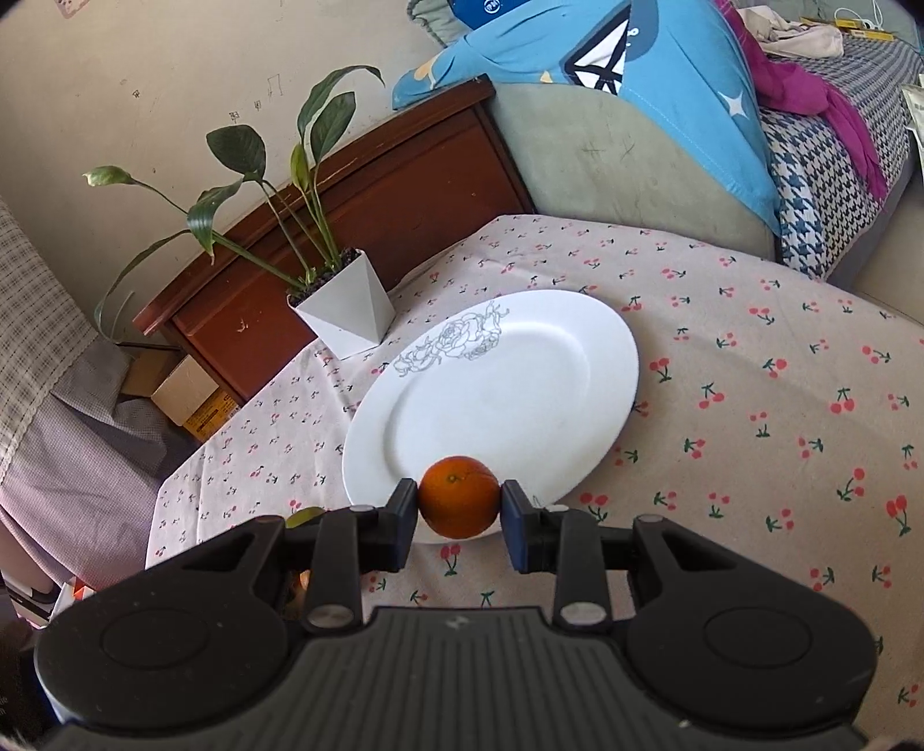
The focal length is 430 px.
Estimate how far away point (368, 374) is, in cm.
38.5
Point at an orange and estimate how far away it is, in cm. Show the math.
Location: (458, 497)
Edges: (459, 455), (459, 539)
Span in pixels = 539 - 455 = 84 px
Real span: about 2.7 cm
Depth = focal length * real span / span in pixels = 430 * 2.7 / 84 = 13.8 cm
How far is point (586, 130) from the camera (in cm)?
35.2
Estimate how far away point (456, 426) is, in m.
0.27
